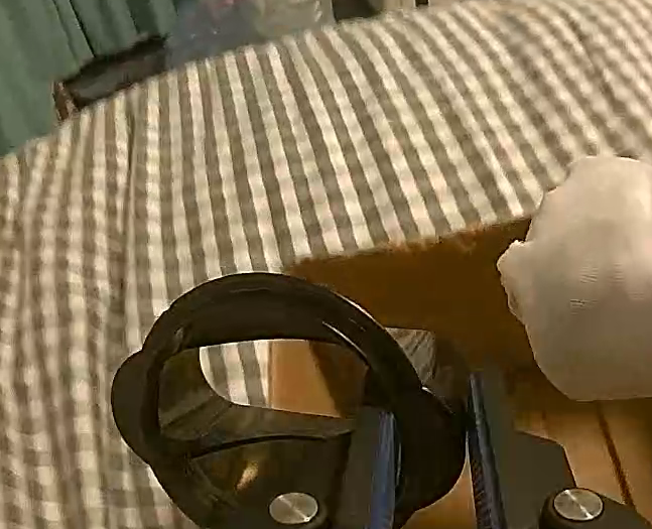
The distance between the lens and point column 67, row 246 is 0.388 m.
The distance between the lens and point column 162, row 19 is 2.135 m.
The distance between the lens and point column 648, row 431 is 0.254 m.
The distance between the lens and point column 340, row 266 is 0.229 m.
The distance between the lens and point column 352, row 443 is 0.095 m.
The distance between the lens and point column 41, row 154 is 0.474 m.
